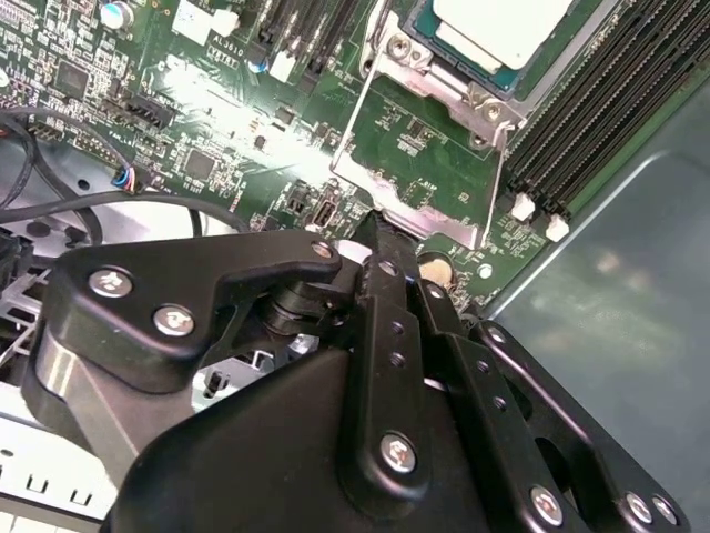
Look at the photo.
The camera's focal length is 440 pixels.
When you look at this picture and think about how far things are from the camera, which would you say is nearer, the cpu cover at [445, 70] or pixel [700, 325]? the cpu cover at [445, 70]
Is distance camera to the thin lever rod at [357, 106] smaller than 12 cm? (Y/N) N
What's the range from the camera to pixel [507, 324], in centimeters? 23.2 cm
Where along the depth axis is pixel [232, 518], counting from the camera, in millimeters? 51 mm
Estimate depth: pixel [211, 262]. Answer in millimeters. 87 mm
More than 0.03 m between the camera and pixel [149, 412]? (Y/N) Y
